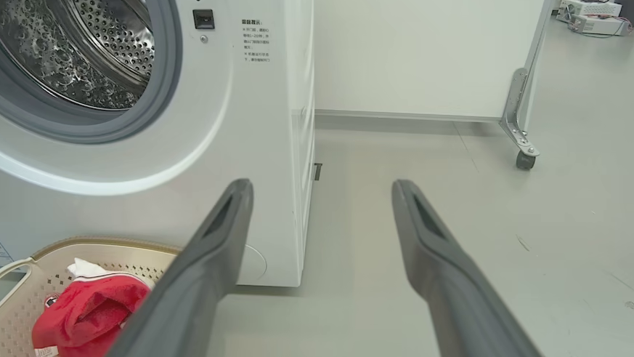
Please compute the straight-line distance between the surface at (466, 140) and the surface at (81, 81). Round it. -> roughly 1.04 m
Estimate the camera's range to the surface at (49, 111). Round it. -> roughly 0.49 m
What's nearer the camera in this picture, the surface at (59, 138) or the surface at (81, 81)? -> the surface at (59, 138)
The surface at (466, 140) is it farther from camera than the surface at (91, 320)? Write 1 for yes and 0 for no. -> 1
